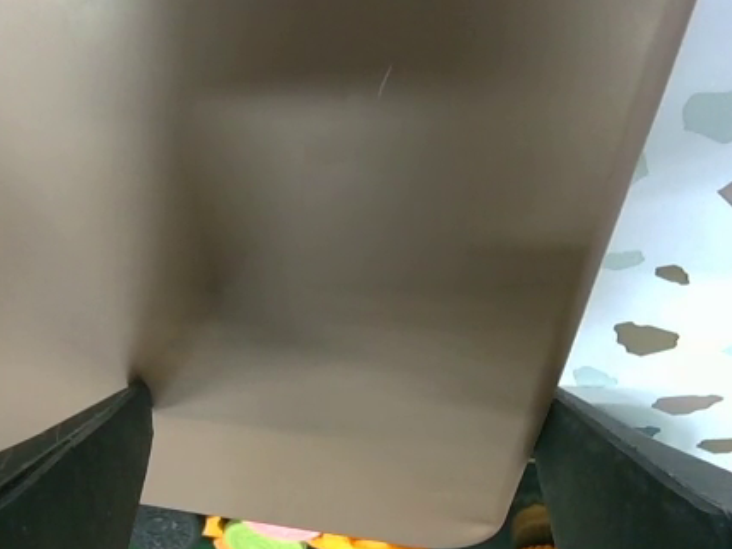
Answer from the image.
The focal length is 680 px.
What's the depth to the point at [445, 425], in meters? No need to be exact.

Approx. 0.13 m

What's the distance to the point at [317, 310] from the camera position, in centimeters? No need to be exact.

Approx. 12 cm

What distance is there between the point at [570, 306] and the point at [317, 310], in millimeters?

Approx. 42 mm

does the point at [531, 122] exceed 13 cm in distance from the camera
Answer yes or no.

No

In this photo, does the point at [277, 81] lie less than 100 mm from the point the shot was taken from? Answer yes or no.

Yes

